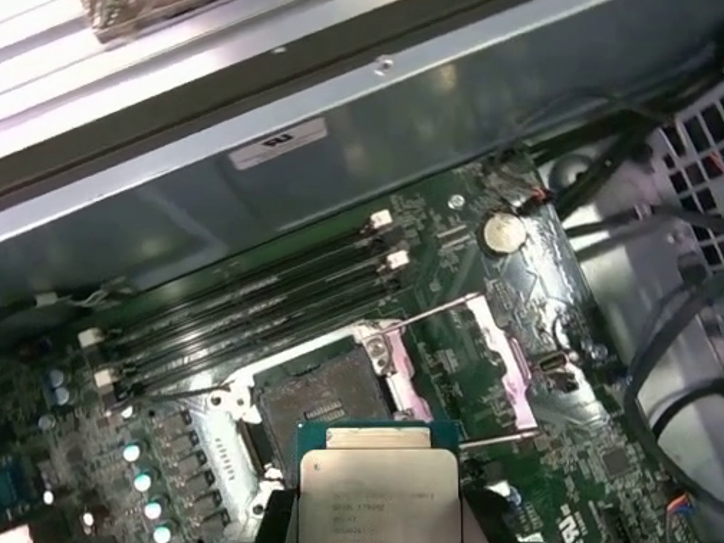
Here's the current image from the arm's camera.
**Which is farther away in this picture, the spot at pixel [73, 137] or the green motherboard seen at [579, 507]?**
The green motherboard seen at [579, 507]

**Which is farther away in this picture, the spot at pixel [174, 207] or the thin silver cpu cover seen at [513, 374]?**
The thin silver cpu cover seen at [513, 374]

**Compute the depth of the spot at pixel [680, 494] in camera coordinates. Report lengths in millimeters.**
256mm

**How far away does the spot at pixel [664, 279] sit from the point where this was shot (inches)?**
11.7in

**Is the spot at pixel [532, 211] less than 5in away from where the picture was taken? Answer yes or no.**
No

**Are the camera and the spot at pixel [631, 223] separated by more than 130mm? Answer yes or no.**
Yes

